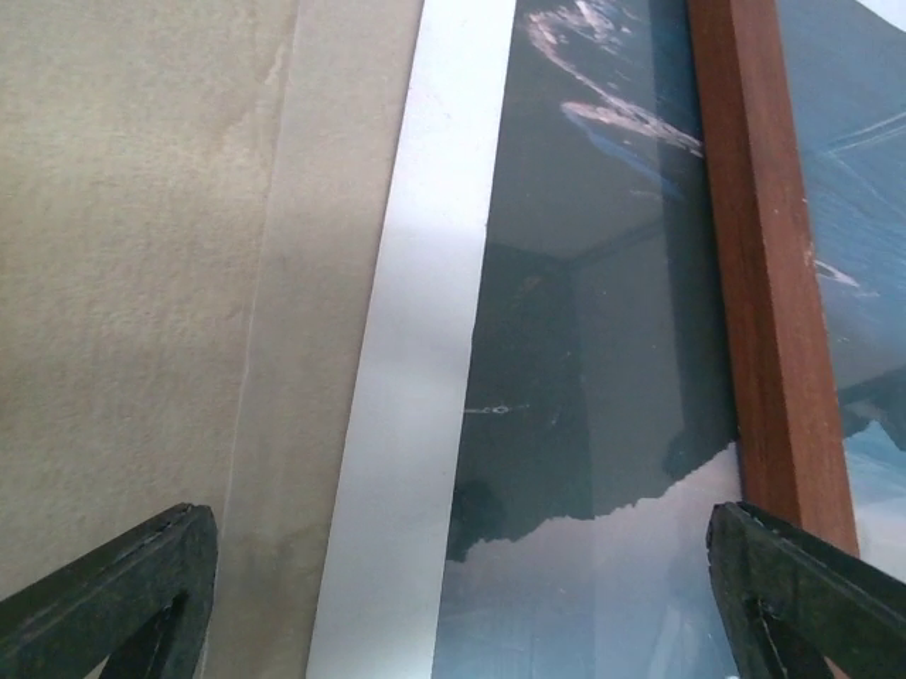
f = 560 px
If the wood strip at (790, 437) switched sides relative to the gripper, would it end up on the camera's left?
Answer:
Yes.
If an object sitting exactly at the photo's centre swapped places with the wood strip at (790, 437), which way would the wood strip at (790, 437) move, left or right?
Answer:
Left.
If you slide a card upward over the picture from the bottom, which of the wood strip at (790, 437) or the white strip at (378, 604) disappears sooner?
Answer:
The white strip.
